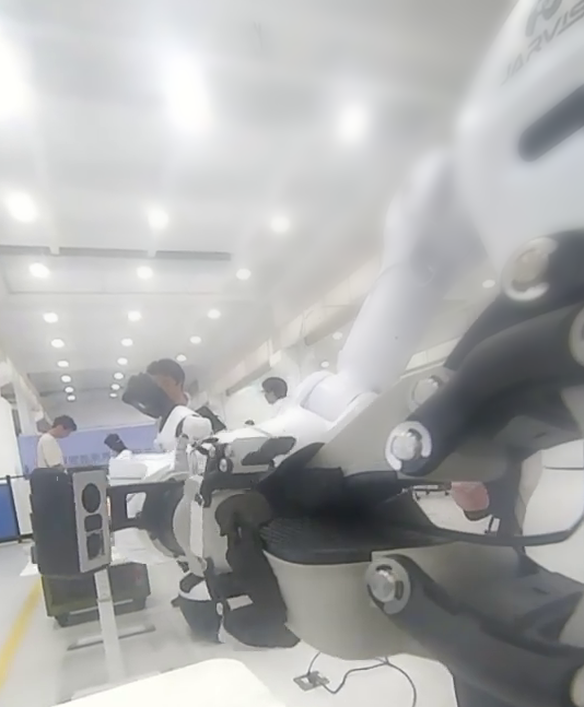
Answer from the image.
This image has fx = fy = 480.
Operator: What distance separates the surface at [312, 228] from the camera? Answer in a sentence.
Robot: The surface at [312, 228] lies at roughly 6.53 m from the camera.
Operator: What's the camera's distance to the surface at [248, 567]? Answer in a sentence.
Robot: Seen from the camera, the surface at [248, 567] lies at a depth of 0.12 m.
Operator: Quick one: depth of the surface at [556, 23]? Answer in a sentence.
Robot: In this image, the depth of the surface at [556, 23] is roughly 0.44 m.
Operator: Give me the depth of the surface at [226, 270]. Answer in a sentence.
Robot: The camera is separated from the surface at [226, 270] by 6.99 m.
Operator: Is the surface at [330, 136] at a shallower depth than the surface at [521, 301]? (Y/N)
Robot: N
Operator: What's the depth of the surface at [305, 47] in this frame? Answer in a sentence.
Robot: From the viewpoint of this photo, the surface at [305, 47] is 4.92 m away.
